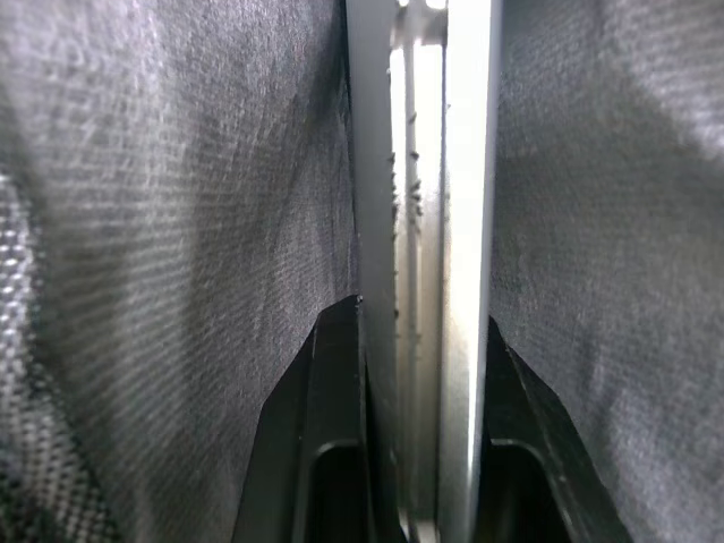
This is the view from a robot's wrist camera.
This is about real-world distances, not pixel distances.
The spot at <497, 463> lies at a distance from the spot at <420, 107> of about 5 centimetres.
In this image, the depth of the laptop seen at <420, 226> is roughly 6 centimetres.
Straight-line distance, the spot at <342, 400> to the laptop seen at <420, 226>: 3 centimetres.
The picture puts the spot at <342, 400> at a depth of 6 centimetres.
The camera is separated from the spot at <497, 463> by 6 centimetres.
